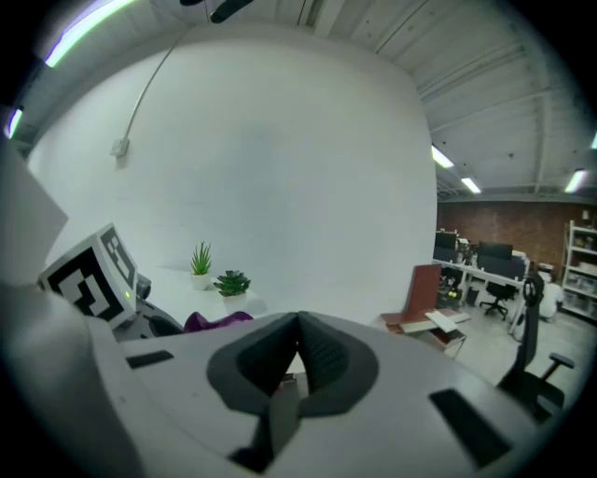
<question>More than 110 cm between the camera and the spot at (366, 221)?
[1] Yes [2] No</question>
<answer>[2] No</answer>
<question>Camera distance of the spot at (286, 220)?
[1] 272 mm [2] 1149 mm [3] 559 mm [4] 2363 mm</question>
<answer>[3] 559 mm</answer>
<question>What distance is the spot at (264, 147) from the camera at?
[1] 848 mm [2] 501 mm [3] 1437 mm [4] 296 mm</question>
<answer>[2] 501 mm</answer>
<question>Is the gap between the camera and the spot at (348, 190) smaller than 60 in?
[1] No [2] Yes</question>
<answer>[2] Yes</answer>
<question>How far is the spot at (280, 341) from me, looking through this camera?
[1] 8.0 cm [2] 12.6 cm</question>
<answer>[1] 8.0 cm</answer>
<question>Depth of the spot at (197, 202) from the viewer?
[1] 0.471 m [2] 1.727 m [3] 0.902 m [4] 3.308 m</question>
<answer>[1] 0.471 m</answer>
